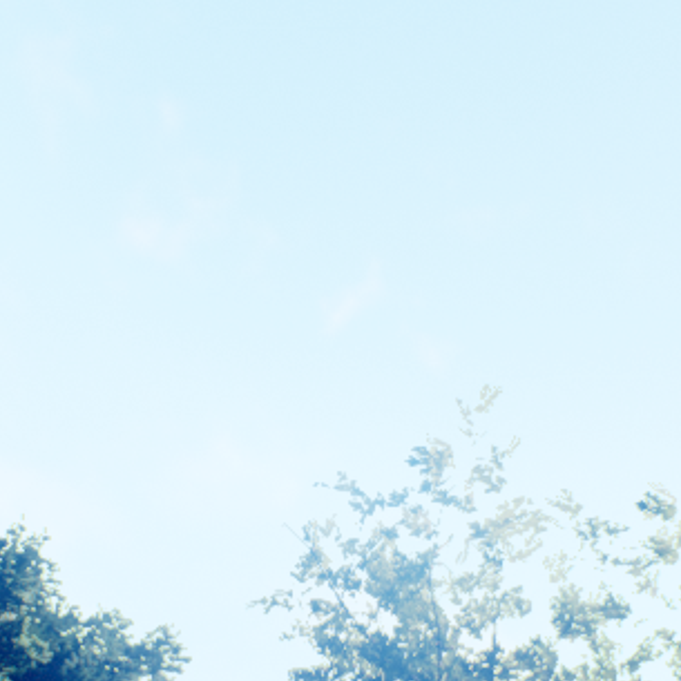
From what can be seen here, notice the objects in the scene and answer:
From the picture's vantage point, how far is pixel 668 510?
1901 centimetres

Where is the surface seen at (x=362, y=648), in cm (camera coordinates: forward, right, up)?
(2244, 77, -1061)

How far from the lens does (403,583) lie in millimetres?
21892

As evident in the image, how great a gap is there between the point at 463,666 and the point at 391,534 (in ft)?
16.8

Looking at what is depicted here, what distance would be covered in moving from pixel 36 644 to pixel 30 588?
3.78 metres

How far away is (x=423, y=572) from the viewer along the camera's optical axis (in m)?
20.9

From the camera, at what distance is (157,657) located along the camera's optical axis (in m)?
45.6

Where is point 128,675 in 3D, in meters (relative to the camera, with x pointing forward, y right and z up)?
(46.43, -14.98, -24.03)

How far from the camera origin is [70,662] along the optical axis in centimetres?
4221

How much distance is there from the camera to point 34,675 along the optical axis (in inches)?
1762

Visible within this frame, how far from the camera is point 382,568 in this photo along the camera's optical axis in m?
23.3

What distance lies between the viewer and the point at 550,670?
1969 cm

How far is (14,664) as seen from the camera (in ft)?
133

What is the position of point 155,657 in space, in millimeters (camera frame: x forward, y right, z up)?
(45523, -12755, -22218)
